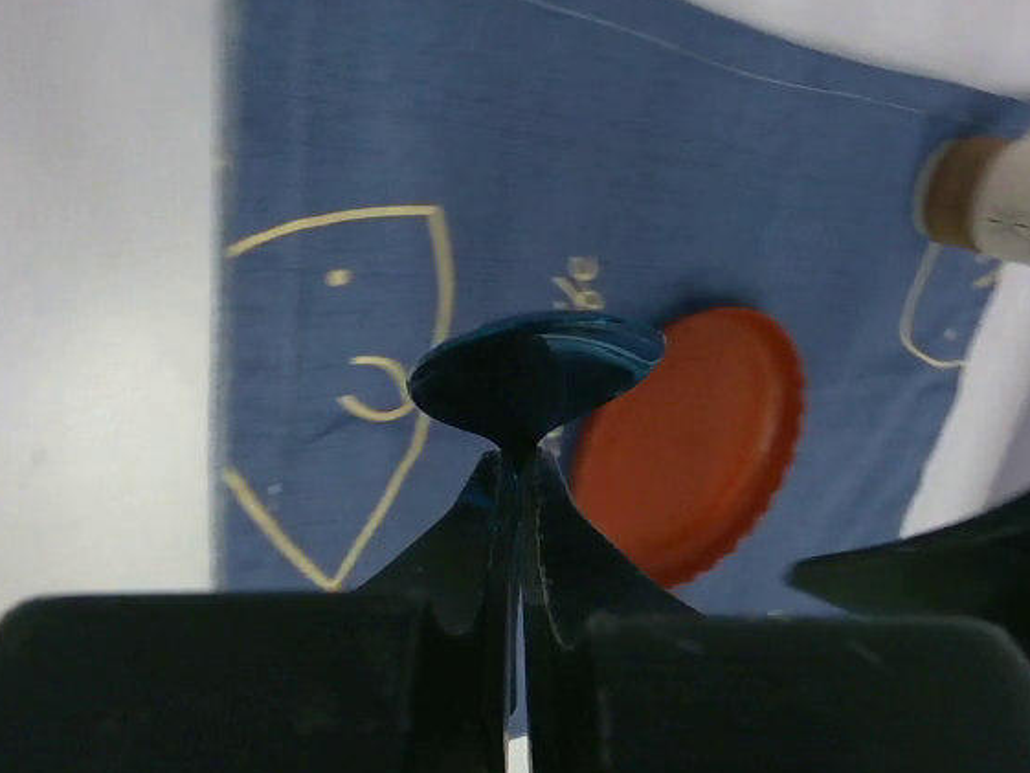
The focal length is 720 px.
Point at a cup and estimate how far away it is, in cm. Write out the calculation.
Location: (994, 197)
Opposite edges: (1002, 138), (1002, 259)
Span in pixels = 259 - 138 = 121 px
Physical span ≈ 7.4 cm
Depth = focal length × physical span / span in pixels = 720 × 7.4 / 121 = 44.0 cm
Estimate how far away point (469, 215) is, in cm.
30.2
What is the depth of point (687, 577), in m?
0.442
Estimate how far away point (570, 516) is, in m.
0.105
